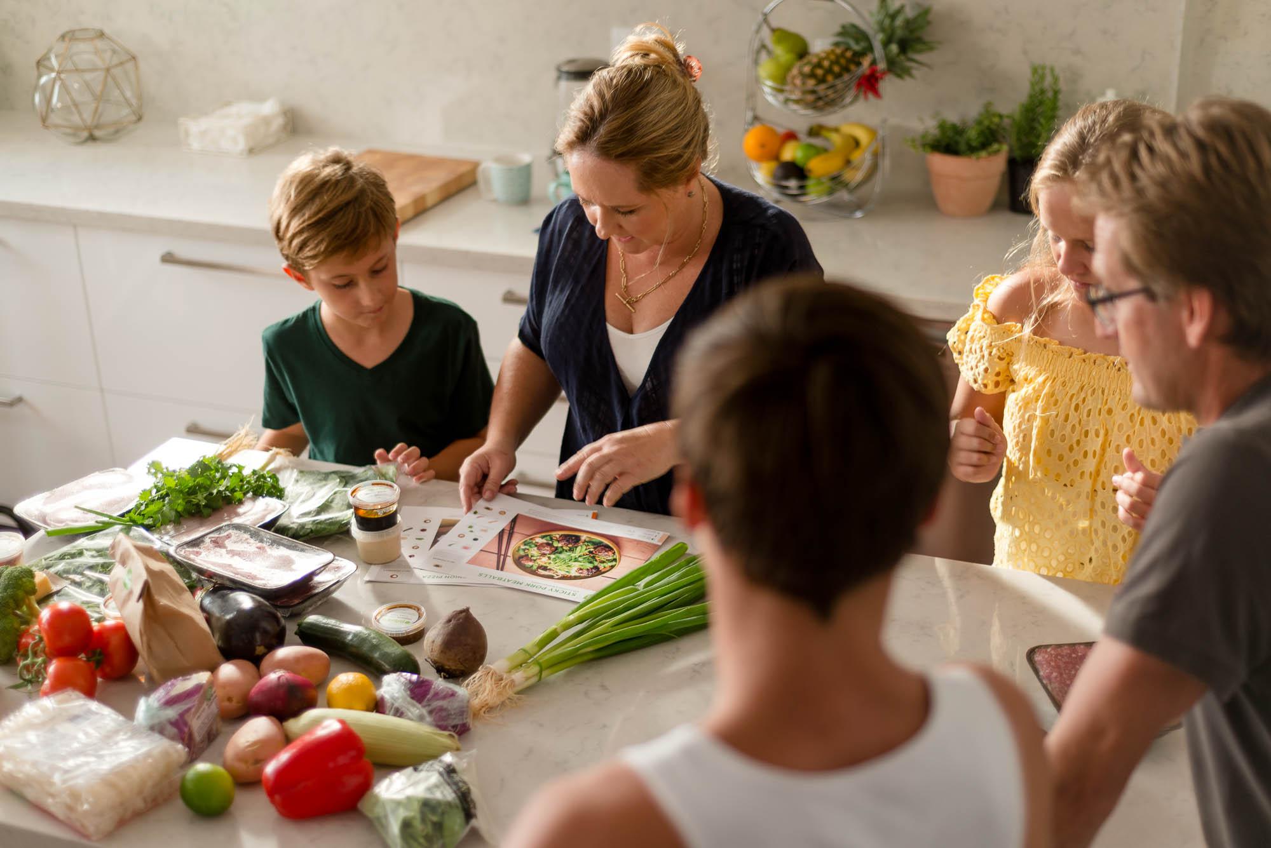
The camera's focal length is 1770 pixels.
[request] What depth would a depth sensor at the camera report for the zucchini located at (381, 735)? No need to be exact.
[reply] 6 ft
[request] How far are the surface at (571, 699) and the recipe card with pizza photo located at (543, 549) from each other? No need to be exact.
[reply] 1 ft
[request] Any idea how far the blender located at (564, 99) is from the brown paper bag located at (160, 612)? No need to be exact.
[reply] 6 ft
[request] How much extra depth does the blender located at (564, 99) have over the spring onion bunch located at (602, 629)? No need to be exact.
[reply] 5 ft
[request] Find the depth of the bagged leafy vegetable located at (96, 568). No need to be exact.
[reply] 7 ft
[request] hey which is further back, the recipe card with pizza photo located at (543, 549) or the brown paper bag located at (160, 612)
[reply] the recipe card with pizza photo
